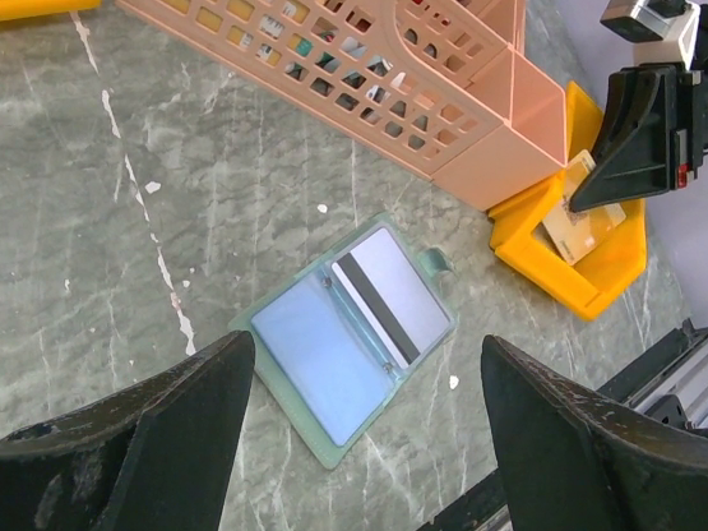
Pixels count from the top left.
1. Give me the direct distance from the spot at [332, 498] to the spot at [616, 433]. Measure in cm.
24.8 centimetres.
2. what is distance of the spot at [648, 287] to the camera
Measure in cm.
57.0 centimetres.
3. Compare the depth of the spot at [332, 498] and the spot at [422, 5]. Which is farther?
The spot at [422, 5].
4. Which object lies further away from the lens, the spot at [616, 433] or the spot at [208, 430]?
The spot at [208, 430].
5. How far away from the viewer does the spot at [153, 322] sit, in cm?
27.2 centimetres.
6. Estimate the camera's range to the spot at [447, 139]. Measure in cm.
39.8 centimetres.
